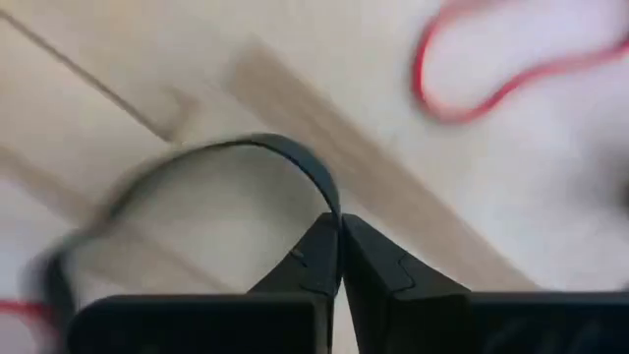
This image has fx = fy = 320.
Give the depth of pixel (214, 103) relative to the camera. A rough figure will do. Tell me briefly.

The camera is separated from pixel (214, 103) by 108 mm.

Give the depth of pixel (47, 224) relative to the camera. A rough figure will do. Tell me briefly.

The camera is separated from pixel (47, 224) by 118 mm.

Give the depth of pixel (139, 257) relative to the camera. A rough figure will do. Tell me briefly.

The camera is separated from pixel (139, 257) by 121 mm.

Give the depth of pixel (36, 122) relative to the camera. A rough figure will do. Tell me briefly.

The camera is separated from pixel (36, 122) by 108 mm.

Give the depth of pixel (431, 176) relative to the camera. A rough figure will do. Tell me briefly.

The camera is separated from pixel (431, 176) by 115 mm.

